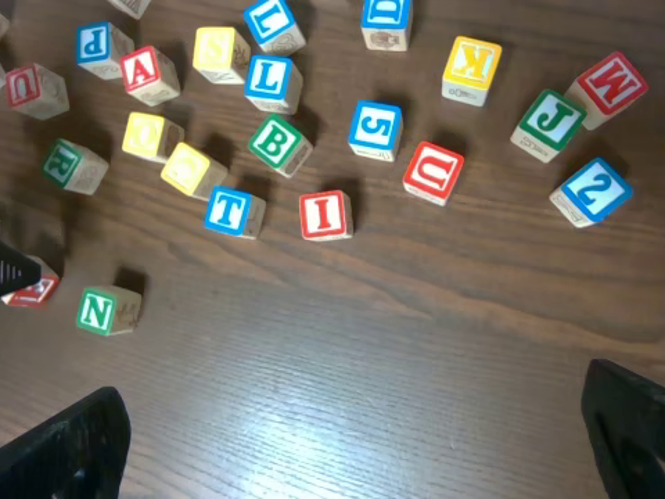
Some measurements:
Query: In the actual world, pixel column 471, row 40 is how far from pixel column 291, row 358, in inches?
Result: 9.7 in
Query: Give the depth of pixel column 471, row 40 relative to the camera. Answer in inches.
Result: 11.1 in
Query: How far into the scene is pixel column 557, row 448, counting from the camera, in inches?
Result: 11.3 in
